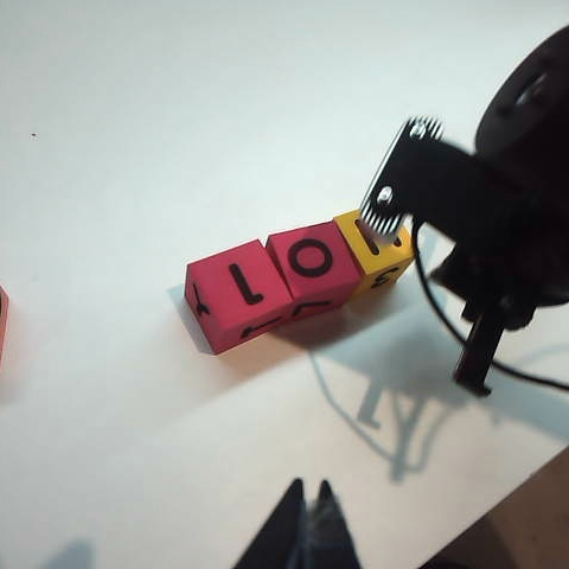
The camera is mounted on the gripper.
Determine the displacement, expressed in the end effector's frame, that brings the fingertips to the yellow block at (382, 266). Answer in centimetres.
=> 2.0cm right, 8.4cm down and 25.8cm forward
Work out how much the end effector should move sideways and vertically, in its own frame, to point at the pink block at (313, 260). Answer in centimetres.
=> 2.5cm left and 7.4cm down
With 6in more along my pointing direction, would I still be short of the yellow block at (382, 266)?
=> yes
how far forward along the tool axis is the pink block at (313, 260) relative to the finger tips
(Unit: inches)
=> 9.7in
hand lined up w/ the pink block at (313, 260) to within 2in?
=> no
